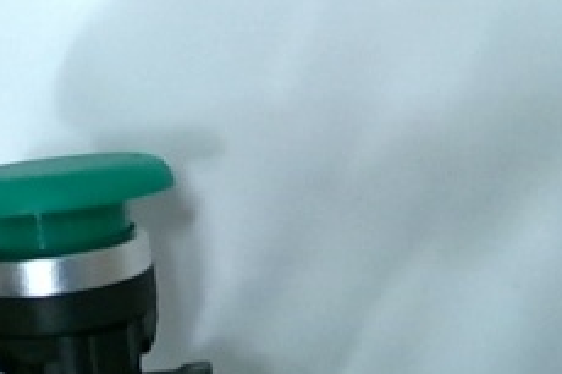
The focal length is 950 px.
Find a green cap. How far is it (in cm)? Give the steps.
Position in the image: (40, 209)
Endpoints: (46, 161), (59, 253)
Span in pixels = sqrt((59 - 46)^2 + (253 - 161)^2) = 93 px
True span: about 1.4 cm
Depth = focal length * true span / span in pixels = 950 * 1.4 / 93 = 14.3 cm
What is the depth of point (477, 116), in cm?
17.8
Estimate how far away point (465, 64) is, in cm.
17.6
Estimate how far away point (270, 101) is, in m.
0.186
